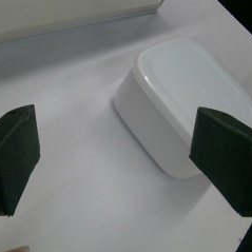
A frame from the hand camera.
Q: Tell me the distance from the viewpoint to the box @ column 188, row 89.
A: Approximately 210 millimetres
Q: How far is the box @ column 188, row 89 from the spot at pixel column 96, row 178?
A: Approximately 113 millimetres
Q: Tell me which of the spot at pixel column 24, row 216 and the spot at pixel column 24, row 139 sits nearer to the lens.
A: The spot at pixel column 24, row 139
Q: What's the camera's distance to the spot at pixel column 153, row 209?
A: Approximately 210 millimetres
